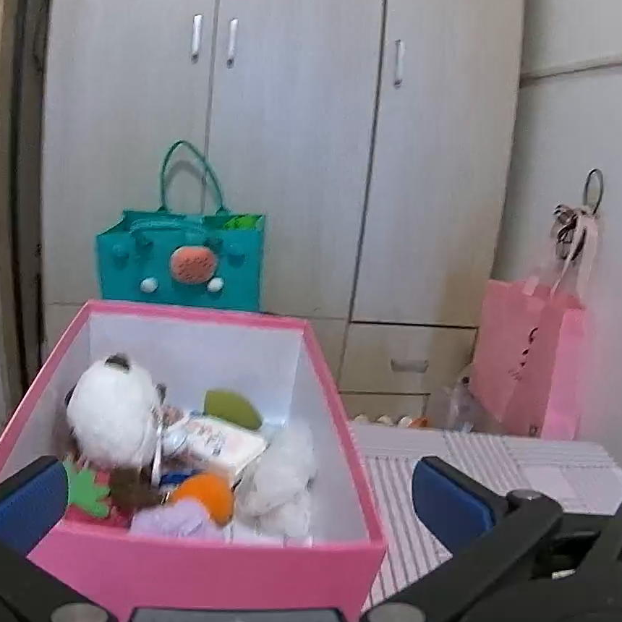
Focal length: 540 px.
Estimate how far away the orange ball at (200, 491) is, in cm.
38.6
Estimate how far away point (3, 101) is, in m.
1.122
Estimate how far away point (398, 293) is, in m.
1.220
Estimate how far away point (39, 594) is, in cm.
6.4
